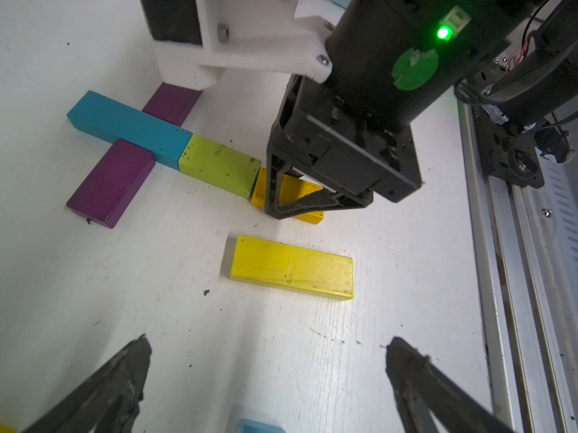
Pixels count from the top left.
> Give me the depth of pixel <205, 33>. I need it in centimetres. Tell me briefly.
Around 10.3 centimeters.
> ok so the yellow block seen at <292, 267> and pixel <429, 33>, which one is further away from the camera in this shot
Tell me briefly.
The yellow block seen at <292, 267>.
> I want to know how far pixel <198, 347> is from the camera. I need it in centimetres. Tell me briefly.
That's 15.3 centimeters.
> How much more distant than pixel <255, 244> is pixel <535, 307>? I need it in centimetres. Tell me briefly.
The gap is 6.7 centimeters.
